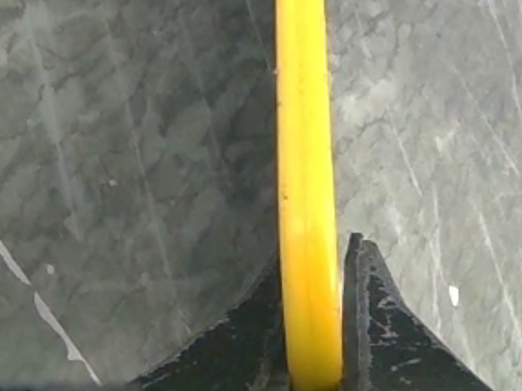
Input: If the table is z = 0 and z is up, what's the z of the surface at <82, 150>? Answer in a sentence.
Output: Measured up from the table, the surface at <82, 150> is at 0 mm.
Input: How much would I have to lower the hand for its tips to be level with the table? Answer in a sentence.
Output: The tool tip's height over the table is 112 mm.
